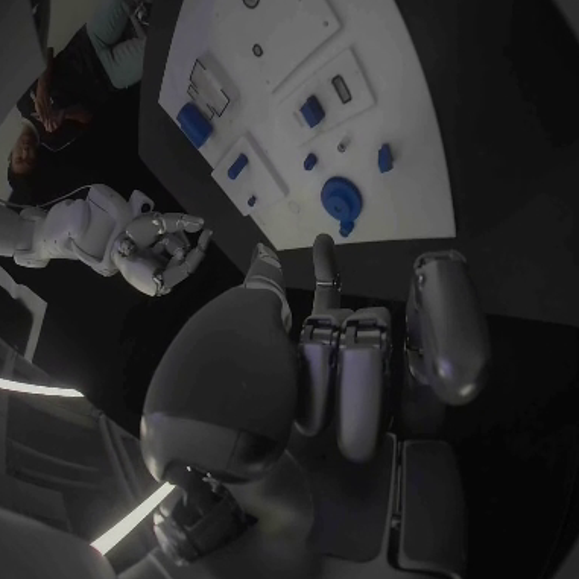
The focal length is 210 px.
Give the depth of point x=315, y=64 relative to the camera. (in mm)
Approx. 161 mm.
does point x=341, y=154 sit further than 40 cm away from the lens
No.
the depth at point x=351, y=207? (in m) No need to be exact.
Approx. 0.26 m.
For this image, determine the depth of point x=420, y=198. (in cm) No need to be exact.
Approx. 21 cm.
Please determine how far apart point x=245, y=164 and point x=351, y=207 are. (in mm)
Approx. 172 mm.
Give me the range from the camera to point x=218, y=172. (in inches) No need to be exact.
Approx. 14 in.
